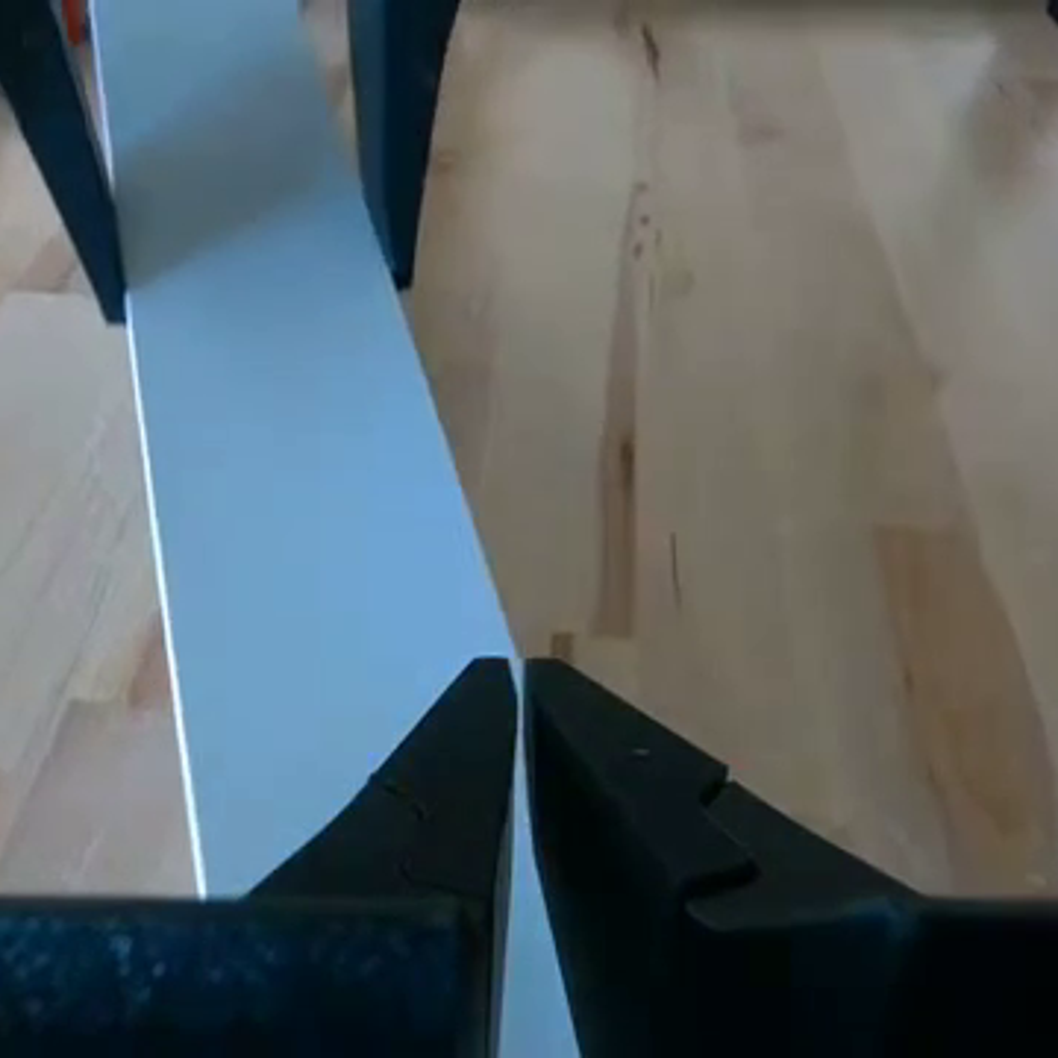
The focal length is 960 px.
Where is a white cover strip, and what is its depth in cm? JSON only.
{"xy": [327, 586], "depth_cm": 14.1}
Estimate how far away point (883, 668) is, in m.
0.223
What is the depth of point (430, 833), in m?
0.065
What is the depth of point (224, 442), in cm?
15.5
